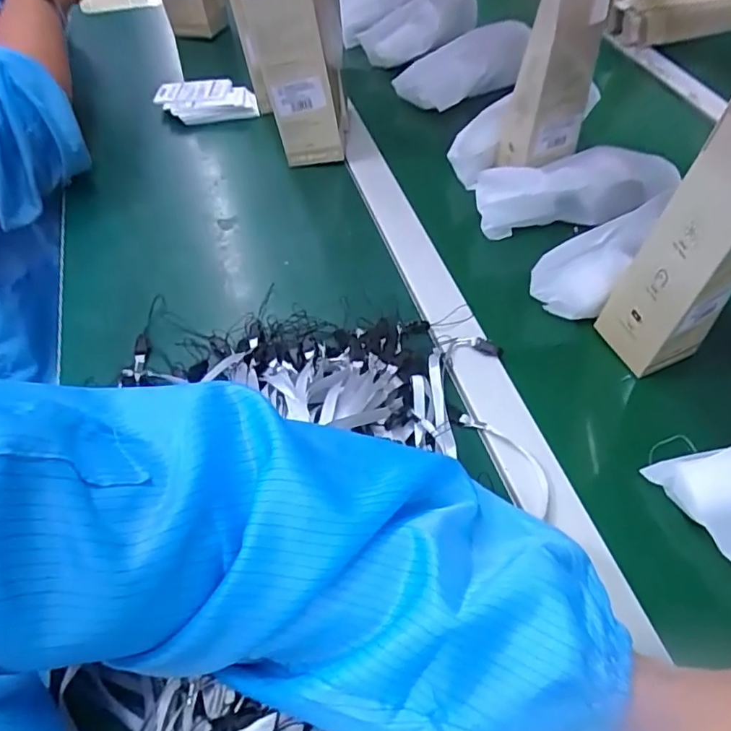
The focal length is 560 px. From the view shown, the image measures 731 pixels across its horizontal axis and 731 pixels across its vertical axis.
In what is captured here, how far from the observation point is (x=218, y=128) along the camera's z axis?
2.427 feet

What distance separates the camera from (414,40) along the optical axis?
868 millimetres

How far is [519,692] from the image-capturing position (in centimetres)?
24.1

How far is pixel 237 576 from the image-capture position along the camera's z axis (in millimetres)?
252

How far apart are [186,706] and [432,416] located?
230 millimetres

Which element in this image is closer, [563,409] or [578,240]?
[578,240]

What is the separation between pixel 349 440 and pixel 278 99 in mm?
450

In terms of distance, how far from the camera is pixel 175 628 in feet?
0.818

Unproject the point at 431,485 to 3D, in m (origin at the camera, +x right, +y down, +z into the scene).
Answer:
(0.038, 0.069, 0.316)

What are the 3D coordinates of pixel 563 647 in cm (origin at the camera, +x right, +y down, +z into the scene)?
(9.0, 12.7, 24.4)

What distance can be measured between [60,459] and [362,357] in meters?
0.247

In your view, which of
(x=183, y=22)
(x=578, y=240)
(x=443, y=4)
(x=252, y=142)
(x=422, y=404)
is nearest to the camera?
(x=422, y=404)

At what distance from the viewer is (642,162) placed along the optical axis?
574mm

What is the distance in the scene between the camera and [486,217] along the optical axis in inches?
21.97

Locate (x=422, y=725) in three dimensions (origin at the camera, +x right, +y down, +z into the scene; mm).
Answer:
(26, 159, 242)

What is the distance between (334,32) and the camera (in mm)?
731

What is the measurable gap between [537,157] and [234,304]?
342 mm

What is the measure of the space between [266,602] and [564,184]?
1.534ft

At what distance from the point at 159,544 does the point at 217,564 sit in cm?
3.7

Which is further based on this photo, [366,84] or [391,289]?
[366,84]

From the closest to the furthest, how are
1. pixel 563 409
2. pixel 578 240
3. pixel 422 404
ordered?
pixel 422 404 < pixel 578 240 < pixel 563 409

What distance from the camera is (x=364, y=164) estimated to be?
0.681 metres

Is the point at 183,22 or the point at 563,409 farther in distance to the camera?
the point at 183,22
